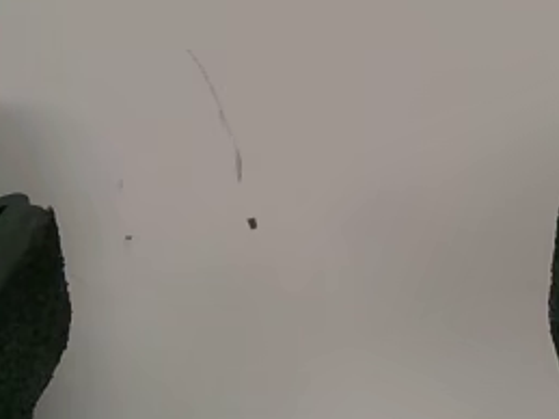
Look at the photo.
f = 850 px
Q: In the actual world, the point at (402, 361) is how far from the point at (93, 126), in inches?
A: It's about 8.0 in.
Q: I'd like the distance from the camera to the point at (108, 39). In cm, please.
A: 48.1 cm or so.
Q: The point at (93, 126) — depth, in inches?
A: Its depth is about 17.5 in.
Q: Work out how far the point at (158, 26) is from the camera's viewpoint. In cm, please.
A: That's 48.2 cm.
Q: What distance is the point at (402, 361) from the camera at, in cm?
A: Roughly 35.4 cm.
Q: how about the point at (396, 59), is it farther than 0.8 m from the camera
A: No
